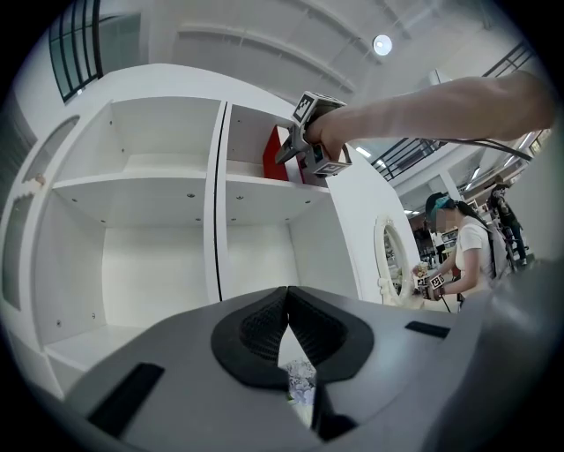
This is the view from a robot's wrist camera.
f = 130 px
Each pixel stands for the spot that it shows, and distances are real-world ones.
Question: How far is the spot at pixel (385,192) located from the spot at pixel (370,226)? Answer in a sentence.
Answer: I get 82 cm.

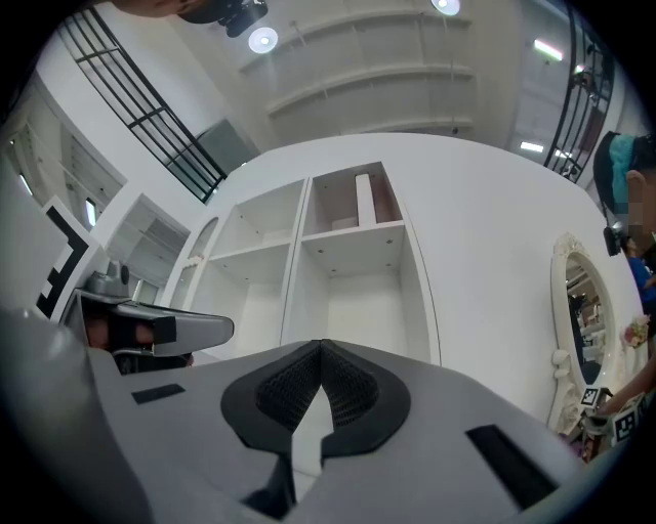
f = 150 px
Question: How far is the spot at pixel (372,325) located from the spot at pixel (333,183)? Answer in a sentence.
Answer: I get 52 cm.

